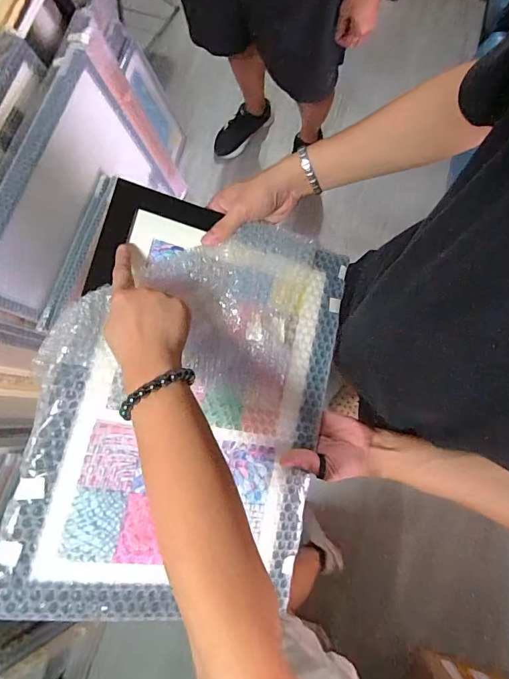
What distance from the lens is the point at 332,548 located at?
123.5 centimetres

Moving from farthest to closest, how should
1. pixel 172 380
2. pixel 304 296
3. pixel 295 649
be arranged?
pixel 295 649
pixel 304 296
pixel 172 380

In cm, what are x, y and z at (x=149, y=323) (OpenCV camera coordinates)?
(-9.2, -1.6, 38.5)

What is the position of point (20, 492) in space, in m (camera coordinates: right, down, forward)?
(-0.216, 0.140, 0.425)

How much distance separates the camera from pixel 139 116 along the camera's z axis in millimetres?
1156

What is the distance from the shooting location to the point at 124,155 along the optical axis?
3.751 feet

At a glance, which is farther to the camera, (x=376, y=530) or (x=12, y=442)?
(x=376, y=530)

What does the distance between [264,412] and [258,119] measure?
1358 mm

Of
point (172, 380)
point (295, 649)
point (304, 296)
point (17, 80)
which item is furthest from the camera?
point (17, 80)

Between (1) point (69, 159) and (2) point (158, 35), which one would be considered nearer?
(1) point (69, 159)

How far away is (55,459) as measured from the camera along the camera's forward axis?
43.1cm

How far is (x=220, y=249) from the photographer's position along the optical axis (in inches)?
18.69

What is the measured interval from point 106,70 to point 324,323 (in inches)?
32.38

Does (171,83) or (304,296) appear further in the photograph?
(171,83)

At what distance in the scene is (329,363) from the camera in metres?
0.533

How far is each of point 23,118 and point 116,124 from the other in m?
0.278

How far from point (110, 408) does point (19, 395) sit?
0.760 metres

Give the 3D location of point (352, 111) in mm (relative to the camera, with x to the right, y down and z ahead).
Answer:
(399, -920, 1607)

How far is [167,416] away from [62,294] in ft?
2.454

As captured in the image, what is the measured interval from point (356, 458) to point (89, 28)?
38.98 inches

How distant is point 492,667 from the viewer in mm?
1246

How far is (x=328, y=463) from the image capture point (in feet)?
1.692

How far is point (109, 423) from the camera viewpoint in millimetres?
460
